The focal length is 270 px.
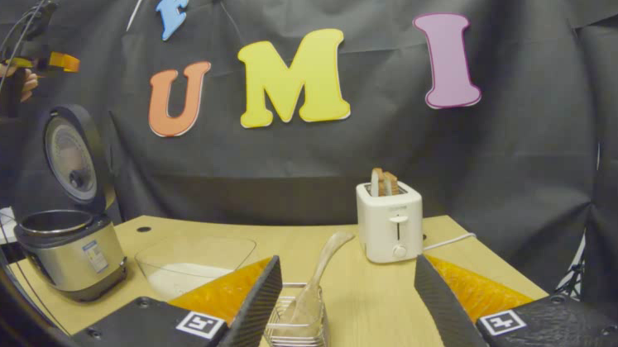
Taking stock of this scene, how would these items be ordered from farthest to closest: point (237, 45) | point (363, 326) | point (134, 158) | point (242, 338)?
point (134, 158), point (237, 45), point (363, 326), point (242, 338)

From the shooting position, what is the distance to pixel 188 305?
9.0cm

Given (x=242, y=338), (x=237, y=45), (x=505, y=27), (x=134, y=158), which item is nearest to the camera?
(x=242, y=338)

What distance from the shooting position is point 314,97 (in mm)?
749

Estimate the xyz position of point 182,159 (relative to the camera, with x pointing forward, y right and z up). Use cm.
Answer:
(93.8, -47.3, 5.3)

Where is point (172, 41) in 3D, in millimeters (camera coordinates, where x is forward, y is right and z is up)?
(944, -613, 629)

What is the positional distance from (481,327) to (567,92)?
79.9 centimetres

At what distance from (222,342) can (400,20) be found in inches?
32.52

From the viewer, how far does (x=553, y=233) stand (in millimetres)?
518

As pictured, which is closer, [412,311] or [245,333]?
[245,333]

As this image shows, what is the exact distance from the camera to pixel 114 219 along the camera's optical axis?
3.496ft

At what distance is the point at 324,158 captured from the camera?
30.31 inches

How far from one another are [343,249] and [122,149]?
1.073m

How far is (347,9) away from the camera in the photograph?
680 millimetres

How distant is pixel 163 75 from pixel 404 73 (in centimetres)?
93.2

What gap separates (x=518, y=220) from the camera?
58.7cm

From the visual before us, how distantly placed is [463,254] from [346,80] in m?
0.587

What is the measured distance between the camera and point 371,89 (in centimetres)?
68.5

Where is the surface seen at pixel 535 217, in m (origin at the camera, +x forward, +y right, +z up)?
(0.553, 0.618, -0.150)

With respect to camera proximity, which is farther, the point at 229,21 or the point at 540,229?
the point at 229,21

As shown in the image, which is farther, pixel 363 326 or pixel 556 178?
pixel 556 178

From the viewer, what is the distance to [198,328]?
69 millimetres

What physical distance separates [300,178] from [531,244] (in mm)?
726
